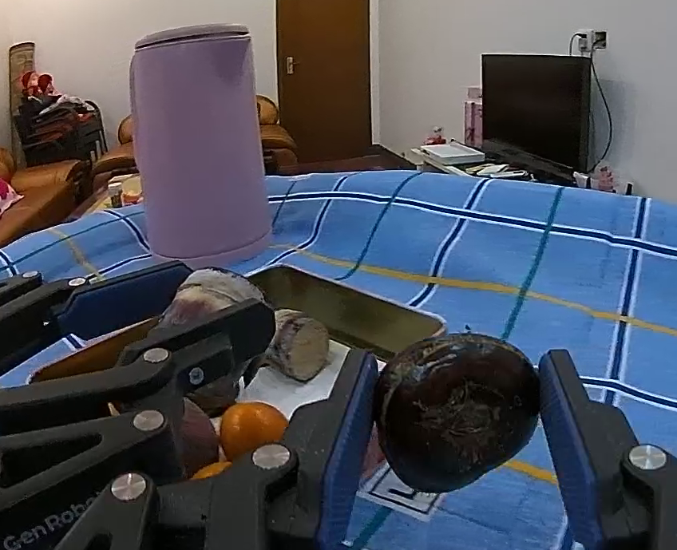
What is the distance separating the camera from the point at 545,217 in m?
0.388

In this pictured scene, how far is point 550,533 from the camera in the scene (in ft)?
0.557

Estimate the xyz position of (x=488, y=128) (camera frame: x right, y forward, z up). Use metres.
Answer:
(0.703, 2.186, 0.699)

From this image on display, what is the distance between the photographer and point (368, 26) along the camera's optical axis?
4091mm

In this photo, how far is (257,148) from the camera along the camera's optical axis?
479 millimetres

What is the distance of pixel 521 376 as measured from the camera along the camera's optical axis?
0.355 feet

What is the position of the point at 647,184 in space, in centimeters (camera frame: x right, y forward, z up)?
(105.4, 142.9, 30.6)

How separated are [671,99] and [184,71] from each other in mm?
1508

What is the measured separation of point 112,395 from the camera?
107mm

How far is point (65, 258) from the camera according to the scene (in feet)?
1.542

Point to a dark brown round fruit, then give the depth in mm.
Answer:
[457, 421], 106 mm

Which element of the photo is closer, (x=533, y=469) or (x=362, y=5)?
(x=533, y=469)

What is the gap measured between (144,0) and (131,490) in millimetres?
4635

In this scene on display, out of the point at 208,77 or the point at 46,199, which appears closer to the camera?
the point at 208,77

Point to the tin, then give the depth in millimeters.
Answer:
(370, 318), 297 millimeters

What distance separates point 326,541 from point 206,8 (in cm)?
454.2

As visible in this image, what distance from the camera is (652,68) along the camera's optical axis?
4.190 ft

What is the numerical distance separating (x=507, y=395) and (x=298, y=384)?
0.197m

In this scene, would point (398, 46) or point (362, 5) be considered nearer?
point (398, 46)
